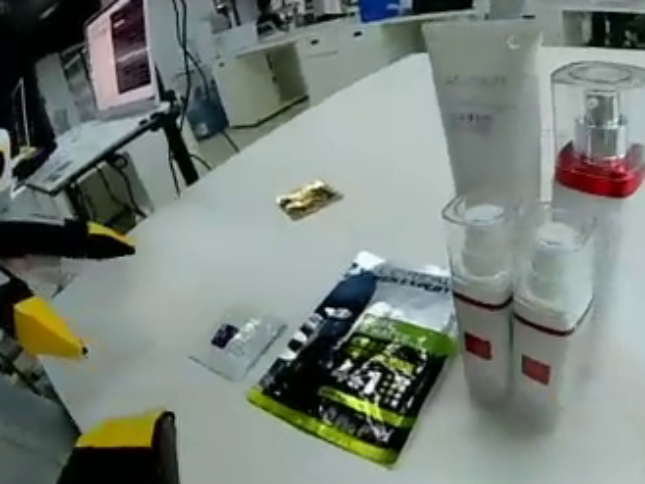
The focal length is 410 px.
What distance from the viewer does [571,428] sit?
17.4cm

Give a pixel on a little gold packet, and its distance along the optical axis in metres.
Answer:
(306, 198), 0.500 metres

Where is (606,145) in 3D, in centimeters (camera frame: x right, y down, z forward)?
(11.1, -3.9, 13.3)

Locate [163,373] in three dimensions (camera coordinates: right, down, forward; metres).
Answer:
(-0.138, 0.108, 0.321)

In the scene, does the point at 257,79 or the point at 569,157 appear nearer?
the point at 569,157

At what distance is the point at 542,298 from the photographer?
139 mm

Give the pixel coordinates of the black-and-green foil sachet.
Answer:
(361, 357)

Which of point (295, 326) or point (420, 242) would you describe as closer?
point (295, 326)

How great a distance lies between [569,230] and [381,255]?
234 millimetres

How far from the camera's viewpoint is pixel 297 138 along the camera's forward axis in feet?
2.373

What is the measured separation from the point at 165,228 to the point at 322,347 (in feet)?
1.240

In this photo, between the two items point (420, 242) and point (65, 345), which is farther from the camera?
point (420, 242)

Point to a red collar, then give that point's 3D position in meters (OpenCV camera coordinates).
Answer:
(596,153), at (0.108, -0.036, 0.137)

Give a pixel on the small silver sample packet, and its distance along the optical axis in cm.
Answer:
[242,339], 32.6 cm

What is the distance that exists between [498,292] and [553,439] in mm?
96

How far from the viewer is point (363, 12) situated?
2623 millimetres

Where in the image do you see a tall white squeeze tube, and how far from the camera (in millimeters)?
(487,124), 174 millimeters

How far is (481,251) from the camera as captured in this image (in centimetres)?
15.5

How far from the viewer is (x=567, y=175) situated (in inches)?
5.88

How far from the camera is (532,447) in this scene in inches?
6.92

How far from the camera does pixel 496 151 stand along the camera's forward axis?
177mm

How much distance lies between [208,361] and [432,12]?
8.930 ft
